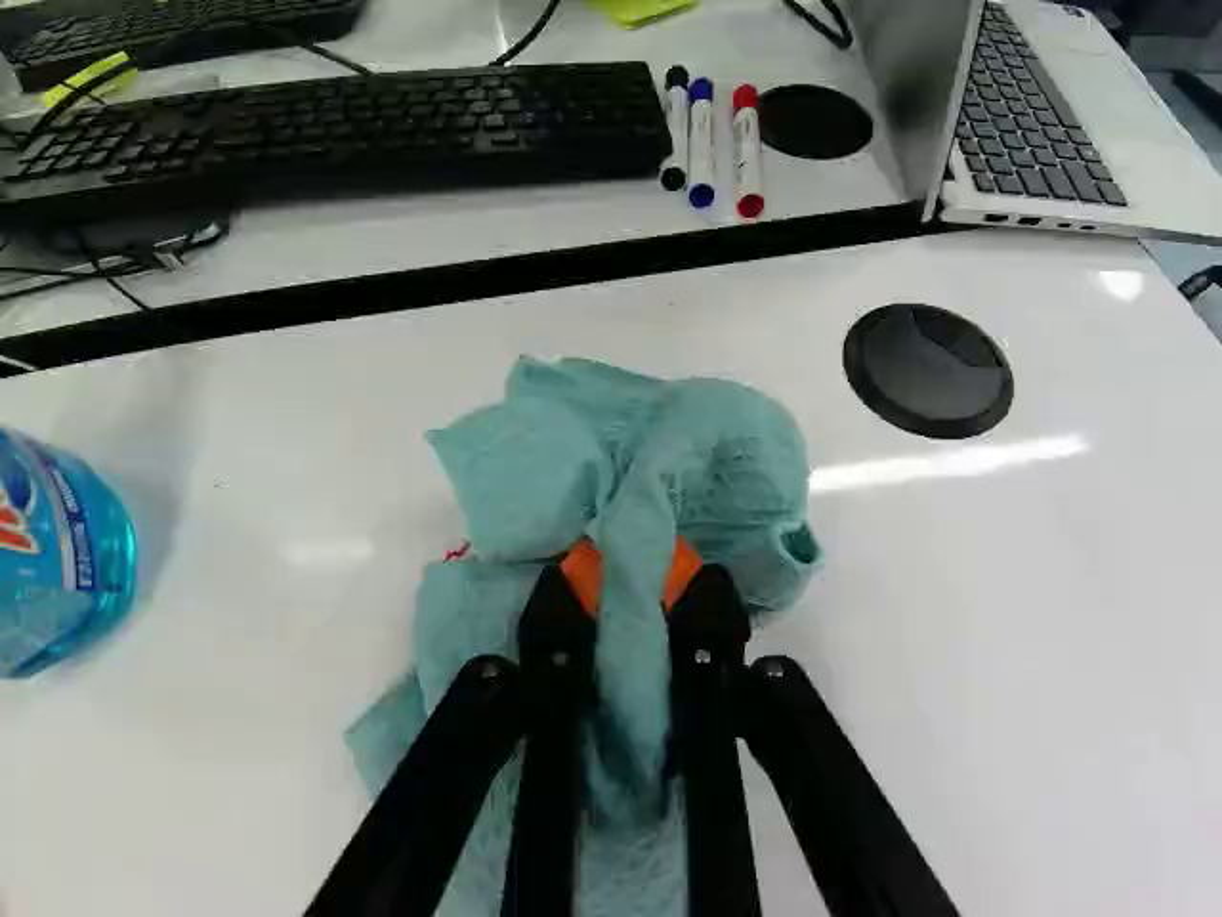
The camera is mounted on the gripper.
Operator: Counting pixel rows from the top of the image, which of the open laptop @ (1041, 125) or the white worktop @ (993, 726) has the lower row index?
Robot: the open laptop
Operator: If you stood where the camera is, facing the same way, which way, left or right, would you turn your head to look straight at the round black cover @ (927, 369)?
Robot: right
